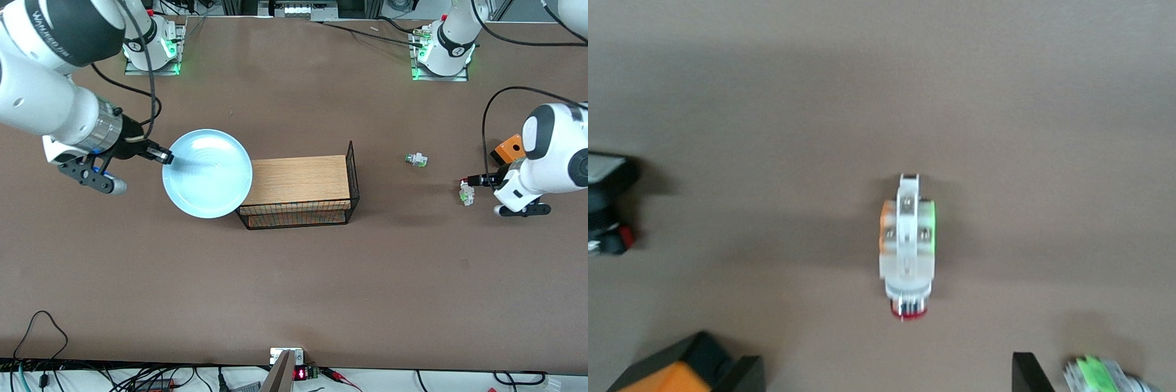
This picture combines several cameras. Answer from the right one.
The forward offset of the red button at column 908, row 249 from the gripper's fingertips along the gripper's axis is 0.06 metres.
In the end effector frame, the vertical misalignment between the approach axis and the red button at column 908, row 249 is 0.03 metres up.
